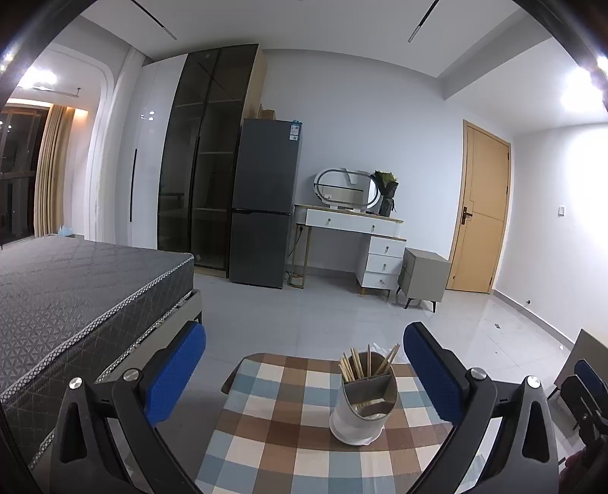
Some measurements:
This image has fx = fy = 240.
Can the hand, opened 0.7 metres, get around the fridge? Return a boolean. true
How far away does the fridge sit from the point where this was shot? around 1.69 metres
